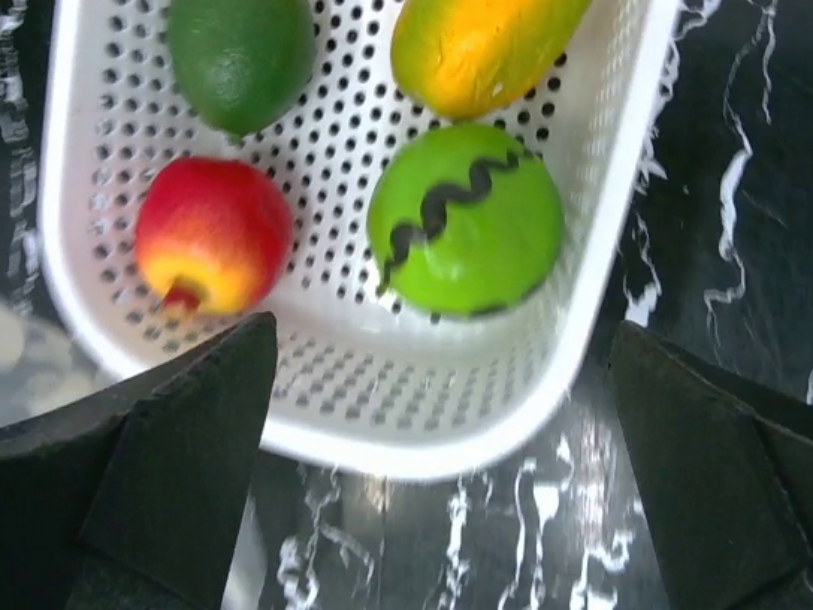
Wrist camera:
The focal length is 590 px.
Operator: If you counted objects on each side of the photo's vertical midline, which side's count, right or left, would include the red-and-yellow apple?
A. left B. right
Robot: A
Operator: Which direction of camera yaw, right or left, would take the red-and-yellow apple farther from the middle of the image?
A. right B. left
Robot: A
